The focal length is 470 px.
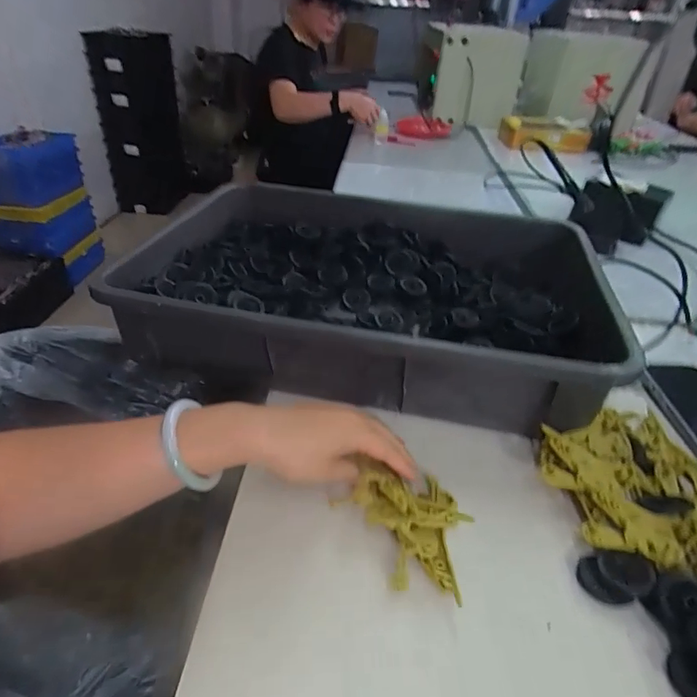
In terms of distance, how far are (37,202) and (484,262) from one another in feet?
6.42

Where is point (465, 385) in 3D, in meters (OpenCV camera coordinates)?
(0.104, 0.033, 0.416)

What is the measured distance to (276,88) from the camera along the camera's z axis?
1475mm

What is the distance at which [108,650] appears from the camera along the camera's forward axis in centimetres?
37.4

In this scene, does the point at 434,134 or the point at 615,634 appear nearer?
the point at 615,634

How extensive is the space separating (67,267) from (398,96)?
163.1 cm

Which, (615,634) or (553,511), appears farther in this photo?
(553,511)

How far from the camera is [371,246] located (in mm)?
653

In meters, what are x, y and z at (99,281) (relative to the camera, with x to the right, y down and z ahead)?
(-0.231, -0.062, 0.436)

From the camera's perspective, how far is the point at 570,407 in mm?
414

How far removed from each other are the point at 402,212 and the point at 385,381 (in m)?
0.32

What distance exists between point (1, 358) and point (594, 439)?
724 millimetres

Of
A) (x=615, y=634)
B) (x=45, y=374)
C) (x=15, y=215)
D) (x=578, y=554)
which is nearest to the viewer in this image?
(x=615, y=634)

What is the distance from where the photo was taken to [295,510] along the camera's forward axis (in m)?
0.36

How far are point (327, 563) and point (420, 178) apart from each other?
1064mm

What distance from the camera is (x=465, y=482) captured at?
1.332ft

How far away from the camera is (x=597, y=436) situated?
420mm

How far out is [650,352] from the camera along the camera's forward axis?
55.0 centimetres

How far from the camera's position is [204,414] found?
13.92 inches

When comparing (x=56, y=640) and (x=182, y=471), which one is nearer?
(x=182, y=471)

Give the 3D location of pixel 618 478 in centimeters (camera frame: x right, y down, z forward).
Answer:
(22.1, 10.7, 38.7)

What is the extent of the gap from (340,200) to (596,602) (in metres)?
0.55

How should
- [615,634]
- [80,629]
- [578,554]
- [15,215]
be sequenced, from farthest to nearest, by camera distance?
1. [15,215]
2. [80,629]
3. [578,554]
4. [615,634]
